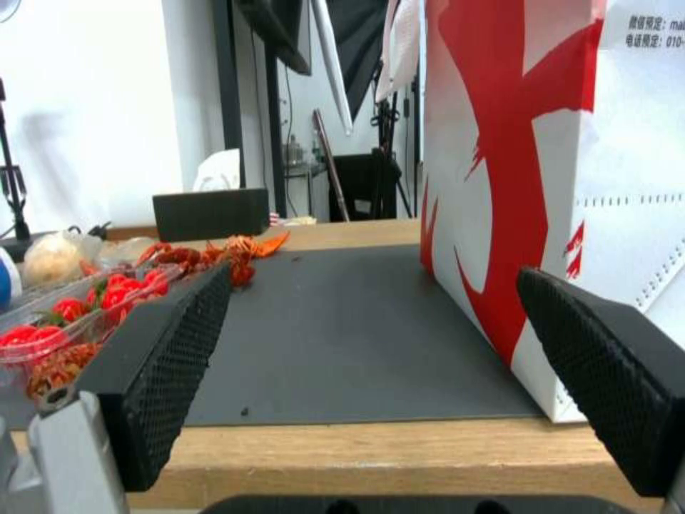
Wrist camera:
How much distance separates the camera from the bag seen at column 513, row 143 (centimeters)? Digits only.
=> 20.3
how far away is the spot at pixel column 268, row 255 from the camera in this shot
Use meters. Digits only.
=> 0.557
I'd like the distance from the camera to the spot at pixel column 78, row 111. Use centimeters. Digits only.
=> 80.1
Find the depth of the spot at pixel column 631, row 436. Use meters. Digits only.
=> 0.078
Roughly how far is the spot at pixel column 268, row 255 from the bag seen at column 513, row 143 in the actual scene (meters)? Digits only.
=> 0.420
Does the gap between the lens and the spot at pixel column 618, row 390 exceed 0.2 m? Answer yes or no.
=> No
